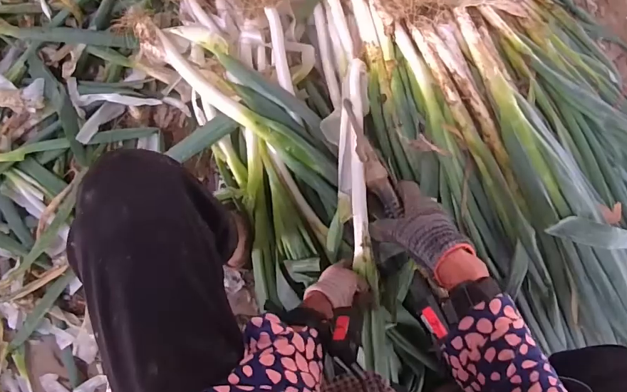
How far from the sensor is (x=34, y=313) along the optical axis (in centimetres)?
69.8

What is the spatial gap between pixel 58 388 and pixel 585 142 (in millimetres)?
1109

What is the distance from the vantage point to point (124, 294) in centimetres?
31.4

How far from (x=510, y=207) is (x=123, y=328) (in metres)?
0.524

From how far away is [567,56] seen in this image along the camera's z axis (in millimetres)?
717

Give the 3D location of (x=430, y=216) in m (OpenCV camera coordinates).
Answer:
(0.132, 0.025, 0.489)

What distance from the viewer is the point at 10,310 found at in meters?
0.675

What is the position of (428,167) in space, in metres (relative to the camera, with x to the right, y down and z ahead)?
(0.162, -0.039, 0.607)

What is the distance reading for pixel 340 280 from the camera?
0.555 meters

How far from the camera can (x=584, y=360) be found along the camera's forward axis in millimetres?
446

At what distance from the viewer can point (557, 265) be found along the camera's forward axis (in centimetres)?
62.4

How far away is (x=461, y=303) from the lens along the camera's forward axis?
17.04 inches

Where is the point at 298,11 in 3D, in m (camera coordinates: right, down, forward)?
(-0.033, -0.314, 0.708)

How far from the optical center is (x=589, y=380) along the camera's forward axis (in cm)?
41.8
